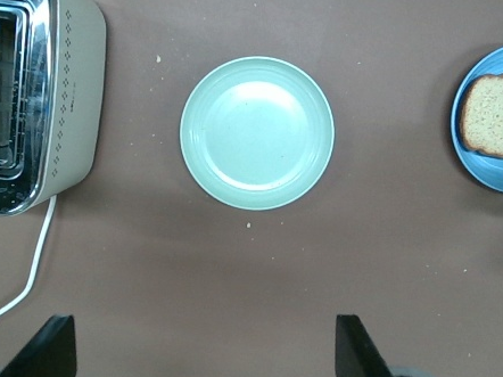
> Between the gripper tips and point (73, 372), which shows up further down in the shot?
In the shot, point (73, 372) appears further down.
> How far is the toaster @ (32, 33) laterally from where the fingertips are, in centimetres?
The arm's lateral step to align the jaws with the toaster @ (32, 33) is 17.4 centimetres left.
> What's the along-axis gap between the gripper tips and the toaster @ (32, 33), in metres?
Moving straight along its axis, the tool tip reaches the level of the toaster @ (32, 33) after 0.247 metres.
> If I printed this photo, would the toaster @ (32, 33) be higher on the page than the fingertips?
Yes.
